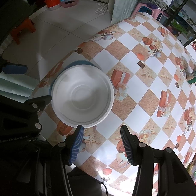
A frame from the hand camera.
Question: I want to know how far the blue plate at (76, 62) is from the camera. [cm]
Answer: 21.6 centimeters

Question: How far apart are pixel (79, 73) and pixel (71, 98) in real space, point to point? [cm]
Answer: 6.6 centimeters

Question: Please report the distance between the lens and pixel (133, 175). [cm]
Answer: 21.5 centimeters

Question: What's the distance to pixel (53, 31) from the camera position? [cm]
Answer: 92.8 centimeters

